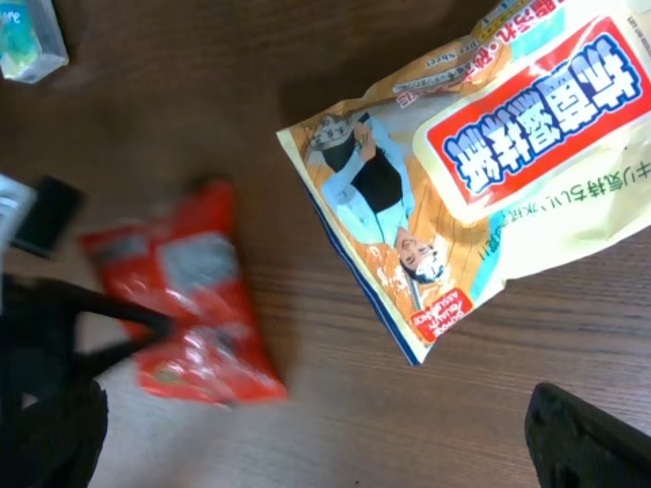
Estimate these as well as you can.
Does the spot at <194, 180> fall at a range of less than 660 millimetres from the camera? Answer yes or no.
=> Yes
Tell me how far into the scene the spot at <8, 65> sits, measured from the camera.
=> 336 millimetres
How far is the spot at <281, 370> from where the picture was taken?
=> 312 millimetres
